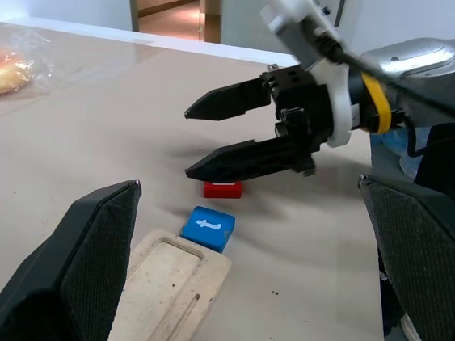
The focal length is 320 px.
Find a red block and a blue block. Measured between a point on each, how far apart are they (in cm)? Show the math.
Red block: at (212, 191), depth ~ 24.1 cm
Blue block: at (209, 228), depth ~ 21.1 cm
Offset across the image ~ 2.3 cm
Depth offset = 24.1 - 21.1 = 3.0 cm
Straight-line distance = sqrt(offset across the image**2 + depth offset**2) = sqrt(2.3**2 + 3.0**2) = 3.8 cm
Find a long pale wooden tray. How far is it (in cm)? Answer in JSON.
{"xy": [175, 278], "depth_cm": 18.4}
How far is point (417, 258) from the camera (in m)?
0.072
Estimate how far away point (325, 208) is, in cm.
24.6
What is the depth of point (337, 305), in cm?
18.1
